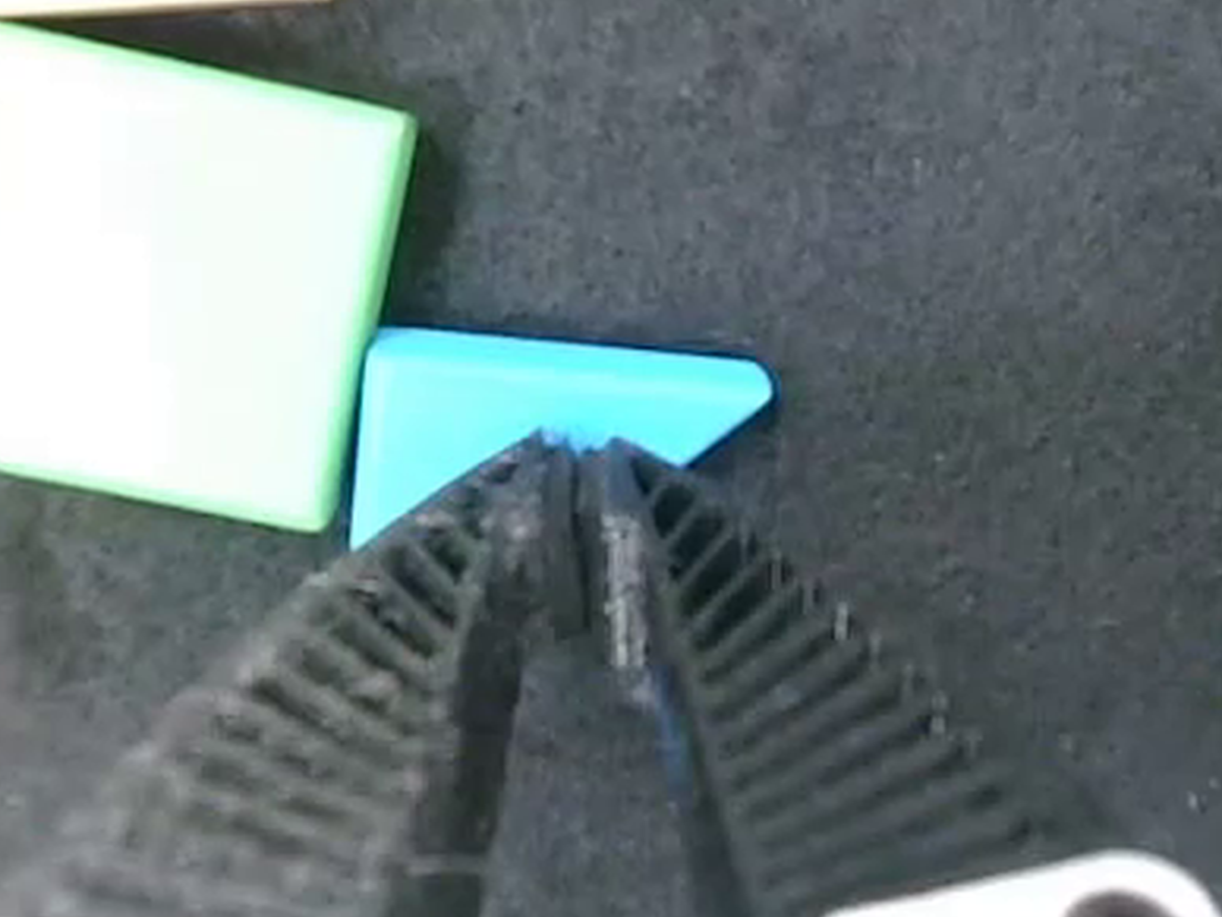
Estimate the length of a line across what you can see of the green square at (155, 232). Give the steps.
Real span ≈ 3.5 cm
Opposite edges: (102, 490), (190, 68)
Span in the image = √((190 - 102)² + (490 - 68)²) = 431 px
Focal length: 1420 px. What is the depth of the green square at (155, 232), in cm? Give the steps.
Depth = focal length × real span / span in the image = 1420 × 3.5 / 431 = 11.5 cm
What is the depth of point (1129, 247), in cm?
12.8
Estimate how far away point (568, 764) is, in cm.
13.3
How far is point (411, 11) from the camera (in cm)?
12.2
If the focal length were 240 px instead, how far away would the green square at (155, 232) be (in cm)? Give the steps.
Depth = focal length × real span / span in the image = 240 × 3.5 / 431 = 1.9 cm
